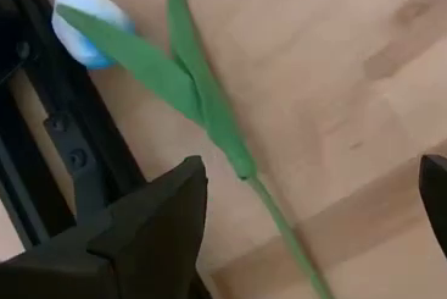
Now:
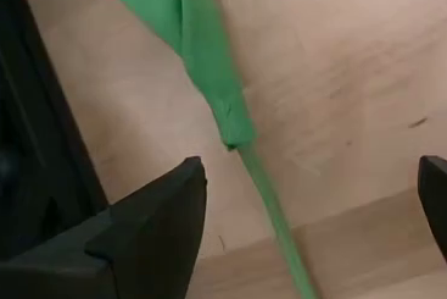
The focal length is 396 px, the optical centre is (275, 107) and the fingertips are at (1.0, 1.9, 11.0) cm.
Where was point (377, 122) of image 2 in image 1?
[332, 148]
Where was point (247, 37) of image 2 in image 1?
[244, 109]
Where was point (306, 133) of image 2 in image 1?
[289, 162]
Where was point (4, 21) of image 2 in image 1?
[97, 121]
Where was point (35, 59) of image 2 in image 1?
[117, 141]
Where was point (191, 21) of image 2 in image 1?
[207, 104]
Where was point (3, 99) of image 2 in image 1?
[105, 171]
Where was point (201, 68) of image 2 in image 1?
[216, 132]
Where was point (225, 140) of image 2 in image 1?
[239, 175]
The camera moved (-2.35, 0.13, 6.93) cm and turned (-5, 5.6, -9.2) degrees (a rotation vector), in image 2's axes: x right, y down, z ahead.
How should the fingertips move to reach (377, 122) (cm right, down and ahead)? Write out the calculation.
In image 1: (332, 148)
Lens distortion: small
Without the rotation = (332, 148) rotated by (5, -5.6, 9.2) degrees = (288, 119)
Parallax in x = 288 - 377 = -89 px
Pixels from centre = 288 - 275 = 13 px
Depth = (focal length * move right - pixels from centre * move ahead) / parallax = (396 * (-2.35) - 13 * 6.93) / (-89) = (-930.6 - 90.09) / (-89) = -1020.69 / (-89) = 11.5 cm
Right of the camera = (x - centre x) * depth / focal length = (377 - 275) * 11.5 / 396 = 3.0 cm
Down from the camera = (y - centre y) * depth / focal length = (122 - 107) * 11.5 / 396 = 0.4 cm
Offset = (right, down, depth) - fingertips = (3.0, 0.4, 11.5) - (1.0, 1.9, 11.0) = (2.0, -1.5, 0.5) cm
Between the fingers? maybe
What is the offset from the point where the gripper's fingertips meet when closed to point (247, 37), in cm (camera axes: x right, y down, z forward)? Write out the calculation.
In image 1: (244, 109)
Lens distortion: small
Without the rotation = (244, 109) rotated by (5, -5.6, 9.2) degrees = (207, 66)
Parallax in x = 207 - 247 = -40 px
Pixels from centre = 207 - 275 = -68 px
Depth = (focal length * move right - pixels from centre * move ahead) / parallax = (396 * (-2.35) - (-68) * 6.93) / (-40) = (-930.6 - (-471.24)) / (-40) = -459.36 / (-40) = 11.5 cm
Right of the camera = (x - centre x) * depth / focal length = (247 - 275) * 11.5 / 396 = -0.8 cm
Down from the camera = (y - centre y) * depth / focal length = (37 - 107) * 11.5 / 396 = -2.0 cm
Offset = (right, down, depth) - fingertips = (-0.8, -2.0, 11.5) - (1.0, 1.9, 11.0) = (-1.8, -3.9, 0.5) cm
Between the fingers? no
